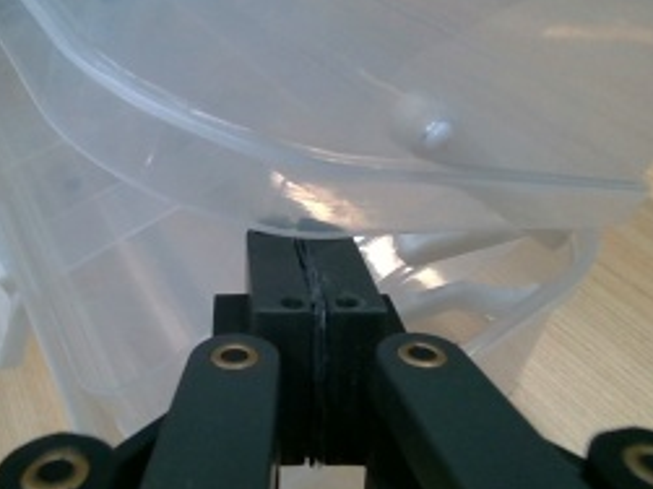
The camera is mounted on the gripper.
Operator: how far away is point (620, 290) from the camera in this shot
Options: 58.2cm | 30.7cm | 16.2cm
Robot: 30.7cm
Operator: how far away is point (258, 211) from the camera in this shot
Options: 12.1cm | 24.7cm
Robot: 12.1cm
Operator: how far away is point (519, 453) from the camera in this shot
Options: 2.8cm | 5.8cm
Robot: 5.8cm
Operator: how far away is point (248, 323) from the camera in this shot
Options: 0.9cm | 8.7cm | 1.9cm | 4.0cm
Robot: 8.7cm
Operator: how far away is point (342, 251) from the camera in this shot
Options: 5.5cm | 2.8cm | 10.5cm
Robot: 10.5cm
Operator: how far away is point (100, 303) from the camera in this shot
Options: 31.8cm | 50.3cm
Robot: 31.8cm
